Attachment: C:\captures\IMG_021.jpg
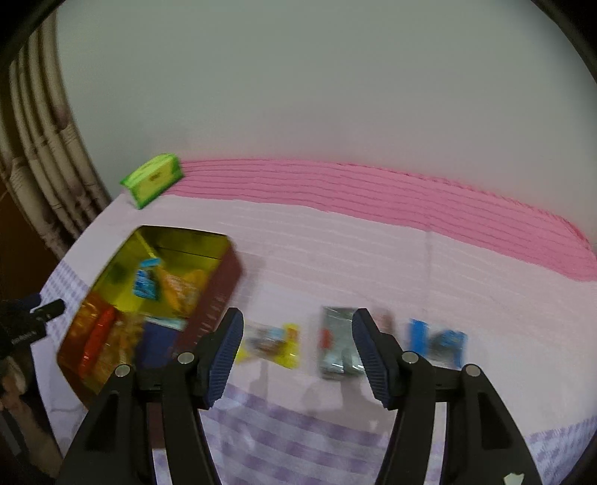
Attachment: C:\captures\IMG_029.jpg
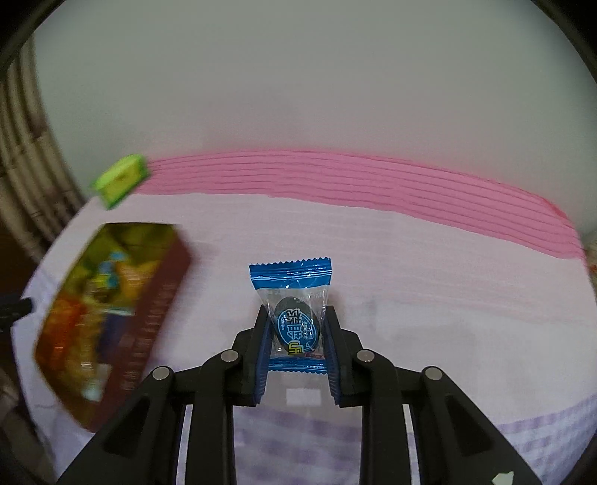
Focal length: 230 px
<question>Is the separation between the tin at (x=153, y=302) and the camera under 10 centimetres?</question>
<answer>nope</answer>
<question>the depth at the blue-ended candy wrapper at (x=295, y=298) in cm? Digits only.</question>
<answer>11.4</answer>
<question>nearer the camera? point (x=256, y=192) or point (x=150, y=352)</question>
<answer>point (x=150, y=352)</answer>
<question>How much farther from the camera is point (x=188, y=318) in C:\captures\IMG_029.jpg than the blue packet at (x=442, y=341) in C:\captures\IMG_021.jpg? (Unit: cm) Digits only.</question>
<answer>3.3</answer>
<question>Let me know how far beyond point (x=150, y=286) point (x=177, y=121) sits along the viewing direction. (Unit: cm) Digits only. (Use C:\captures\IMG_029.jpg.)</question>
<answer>20.7</answer>
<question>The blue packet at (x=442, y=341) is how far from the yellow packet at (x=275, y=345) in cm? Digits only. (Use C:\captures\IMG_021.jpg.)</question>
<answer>15.6</answer>
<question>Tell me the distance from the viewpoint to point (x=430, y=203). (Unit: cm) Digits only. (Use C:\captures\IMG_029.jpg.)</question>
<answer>28.0</answer>
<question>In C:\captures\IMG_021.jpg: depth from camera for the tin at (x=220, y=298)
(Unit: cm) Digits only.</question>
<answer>21.3</answer>
